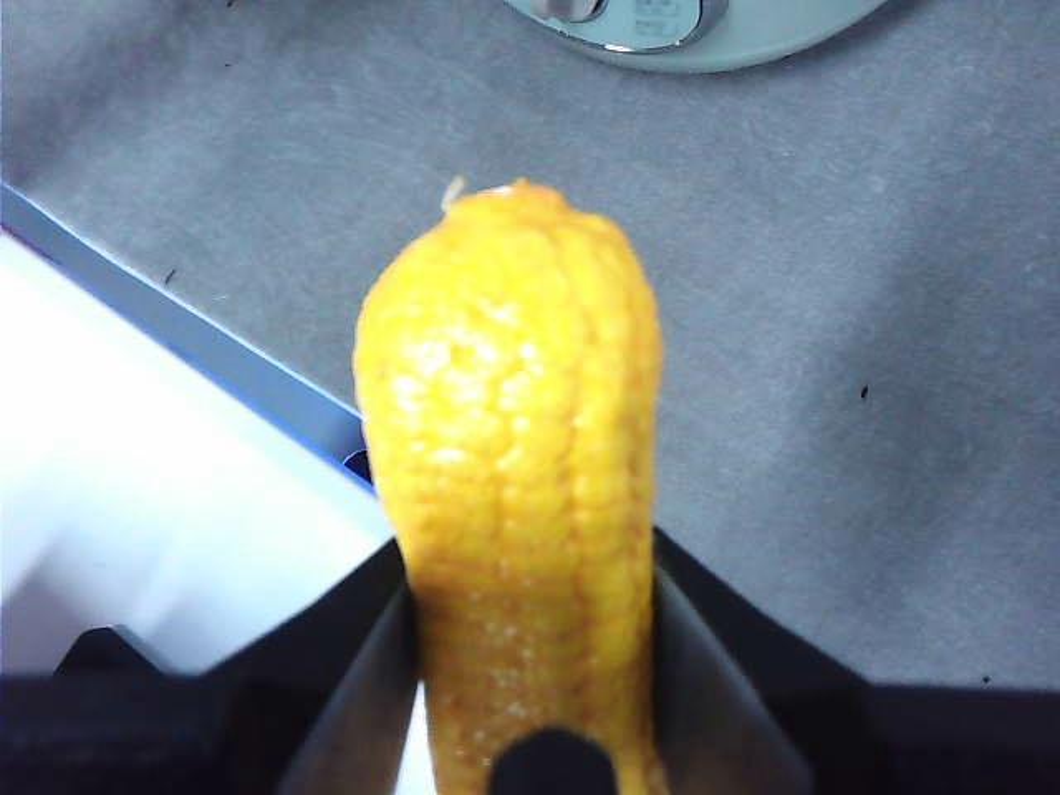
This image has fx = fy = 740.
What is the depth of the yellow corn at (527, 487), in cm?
10.0
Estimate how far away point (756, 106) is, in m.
0.36
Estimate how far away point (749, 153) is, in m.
0.35
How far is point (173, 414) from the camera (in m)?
0.39
